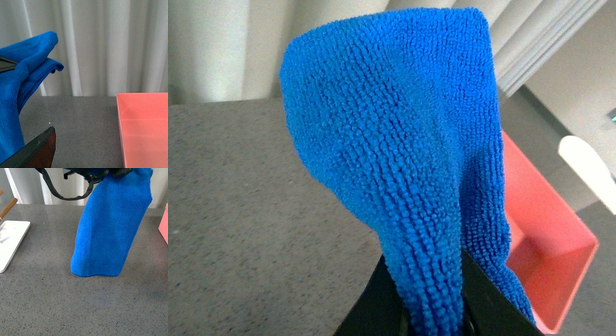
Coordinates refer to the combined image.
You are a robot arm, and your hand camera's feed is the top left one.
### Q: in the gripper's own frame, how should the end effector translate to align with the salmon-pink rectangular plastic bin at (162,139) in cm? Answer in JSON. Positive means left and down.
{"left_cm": -15.2, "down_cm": 29.1}

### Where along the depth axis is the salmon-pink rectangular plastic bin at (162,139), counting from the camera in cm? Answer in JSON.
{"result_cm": 49.2}

